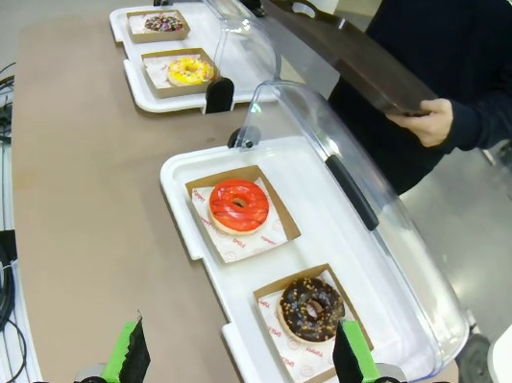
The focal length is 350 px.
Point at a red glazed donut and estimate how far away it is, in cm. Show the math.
Position in the image: (237, 201)
Edge pixels: (209, 207), (268, 207)
Size in the image = 268 − 209 = 59 px
True size ≈ 8.7 cm
Depth = focal length × true size / size in the image = 350 × 8.7 / 59 = 51.6 cm
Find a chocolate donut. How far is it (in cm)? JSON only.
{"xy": [310, 310], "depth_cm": 44.8}
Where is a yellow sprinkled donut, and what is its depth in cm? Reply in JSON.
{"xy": [186, 71], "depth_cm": 65.2}
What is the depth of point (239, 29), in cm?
53.7
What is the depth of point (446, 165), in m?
2.199
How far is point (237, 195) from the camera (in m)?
0.514
